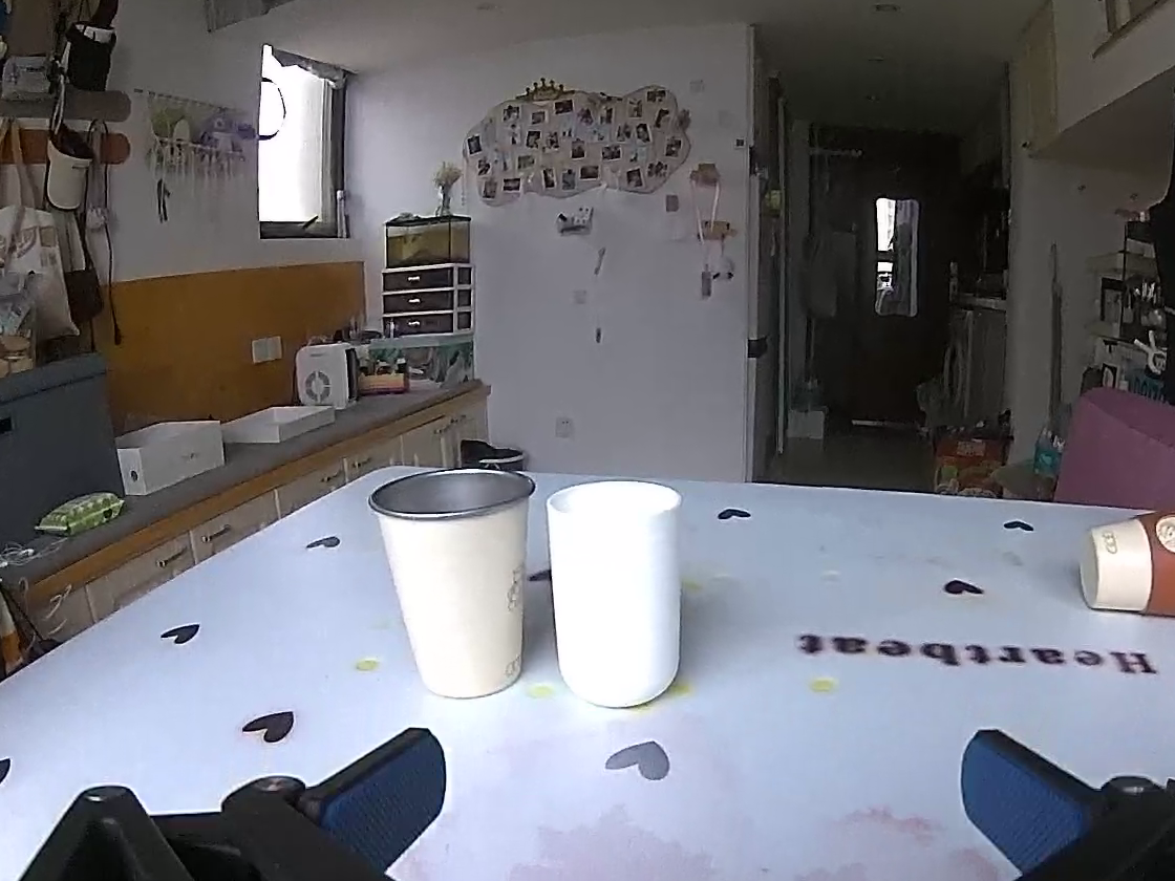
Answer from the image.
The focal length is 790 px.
(1) How much length does the white cup seen at (614, 533) have, in millimeters? Digits only.
Solution: 108
(2) Can you tell how far the white cup seen at (614, 533) is from the camera, in millimeters? Digits only.
Solution: 335
(3) How much jaw opening does the white cup seen at (614, 533) require, in millimeters? Digits only.
Solution: 58
